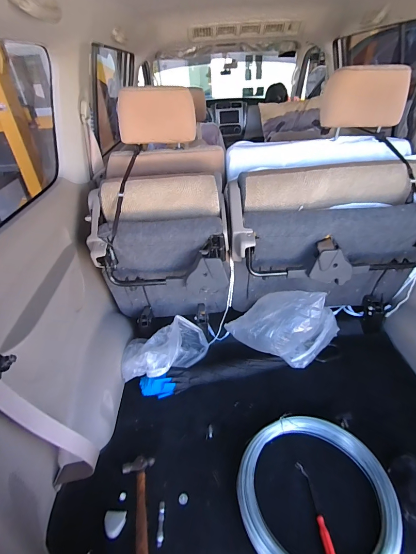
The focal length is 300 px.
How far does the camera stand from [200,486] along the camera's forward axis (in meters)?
0.895

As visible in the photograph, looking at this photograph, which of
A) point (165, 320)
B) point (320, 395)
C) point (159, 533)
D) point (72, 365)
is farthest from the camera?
point (165, 320)

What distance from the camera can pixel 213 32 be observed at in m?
1.507

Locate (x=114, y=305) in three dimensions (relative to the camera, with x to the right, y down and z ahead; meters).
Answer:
(-0.426, 0.128, 1.352)

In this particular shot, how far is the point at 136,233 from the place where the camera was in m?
1.004

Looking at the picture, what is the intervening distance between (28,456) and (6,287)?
427mm

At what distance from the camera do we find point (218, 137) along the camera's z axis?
6.584 feet

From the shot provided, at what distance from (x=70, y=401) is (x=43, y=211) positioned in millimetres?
595

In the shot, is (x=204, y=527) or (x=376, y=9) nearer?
(x=204, y=527)

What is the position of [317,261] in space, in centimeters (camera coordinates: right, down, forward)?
(36.4, -5.2, 99.2)

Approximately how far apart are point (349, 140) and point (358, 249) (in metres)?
0.417

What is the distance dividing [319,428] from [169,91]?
48.86 inches

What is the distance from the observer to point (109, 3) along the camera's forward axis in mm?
1131

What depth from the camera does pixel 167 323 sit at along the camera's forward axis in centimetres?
125.9

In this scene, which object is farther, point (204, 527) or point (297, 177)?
point (297, 177)

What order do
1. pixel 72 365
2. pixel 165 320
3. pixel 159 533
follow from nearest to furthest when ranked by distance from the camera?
1. pixel 159 533
2. pixel 72 365
3. pixel 165 320

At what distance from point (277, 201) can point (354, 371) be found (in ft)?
2.396

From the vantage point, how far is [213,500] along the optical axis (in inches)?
34.12

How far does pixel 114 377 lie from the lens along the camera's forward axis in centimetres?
110.6

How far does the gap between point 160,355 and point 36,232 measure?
0.585 meters

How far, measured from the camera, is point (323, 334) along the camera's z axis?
117.5 cm

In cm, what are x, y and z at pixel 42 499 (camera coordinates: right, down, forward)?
(-45.4, 61.1, 81.6)

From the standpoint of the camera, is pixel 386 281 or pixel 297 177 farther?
pixel 386 281
